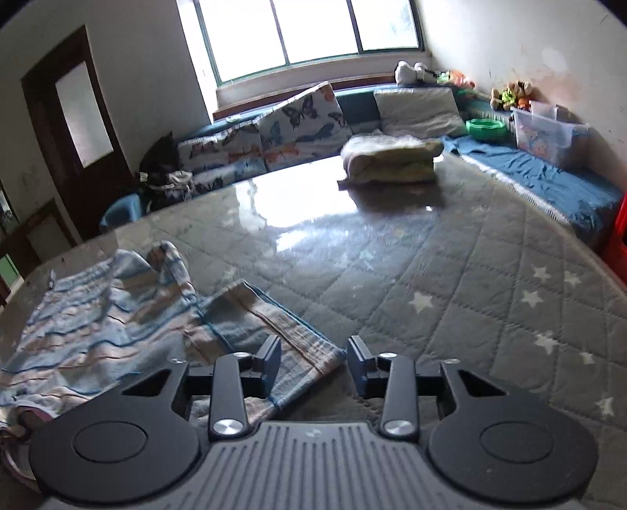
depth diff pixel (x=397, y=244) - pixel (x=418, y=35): -1.9 metres
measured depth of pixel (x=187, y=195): 1.7 metres
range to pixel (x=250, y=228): 0.4 metres
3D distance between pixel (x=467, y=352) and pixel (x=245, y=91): 3.0 metres
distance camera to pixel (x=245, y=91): 2.4 metres
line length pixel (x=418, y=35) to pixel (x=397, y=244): 3.3 metres
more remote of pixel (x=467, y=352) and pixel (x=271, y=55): pixel (x=271, y=55)
